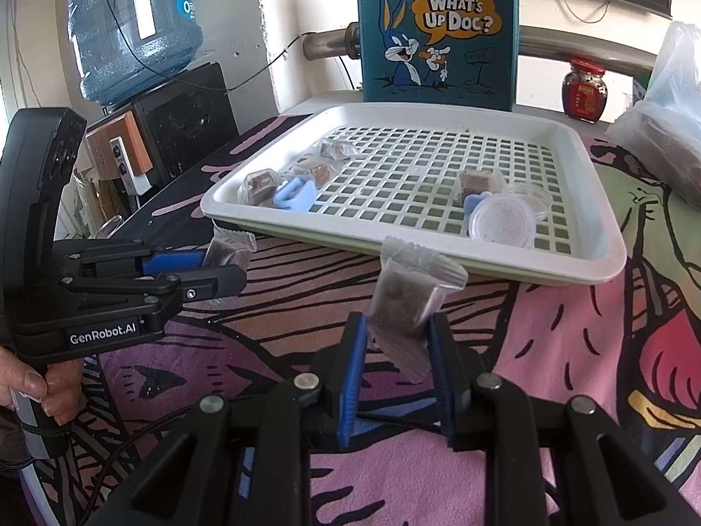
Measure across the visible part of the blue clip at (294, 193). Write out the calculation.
True size ≈ 3.2 cm
Edges: (276, 191), (316, 197)
Size in pixels = √((316 - 276)² + (197 - 191)²) = 40 px
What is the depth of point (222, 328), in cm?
17.3
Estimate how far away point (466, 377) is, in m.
0.080
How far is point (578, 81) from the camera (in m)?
0.408
